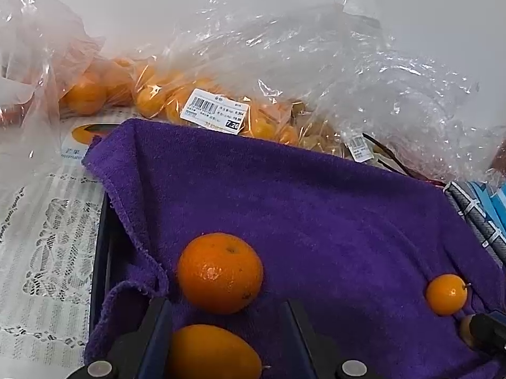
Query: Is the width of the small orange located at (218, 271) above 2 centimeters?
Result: yes
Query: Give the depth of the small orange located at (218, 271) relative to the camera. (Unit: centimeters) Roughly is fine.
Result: about 15 centimeters
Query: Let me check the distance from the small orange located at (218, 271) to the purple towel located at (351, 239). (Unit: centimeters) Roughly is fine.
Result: about 14 centimeters
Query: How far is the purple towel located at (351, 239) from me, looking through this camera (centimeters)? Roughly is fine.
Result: about 24 centimeters
